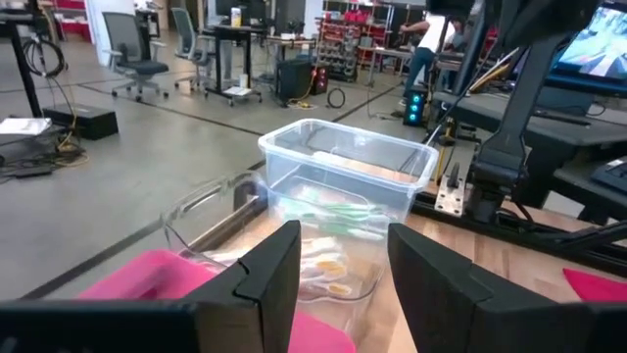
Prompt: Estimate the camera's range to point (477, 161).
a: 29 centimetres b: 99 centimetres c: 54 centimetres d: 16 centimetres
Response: c

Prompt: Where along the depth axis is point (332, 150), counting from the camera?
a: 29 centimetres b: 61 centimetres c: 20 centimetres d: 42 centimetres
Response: b

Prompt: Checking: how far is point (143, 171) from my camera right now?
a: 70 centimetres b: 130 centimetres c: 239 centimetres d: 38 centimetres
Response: c

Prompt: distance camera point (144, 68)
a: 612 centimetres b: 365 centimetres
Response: b

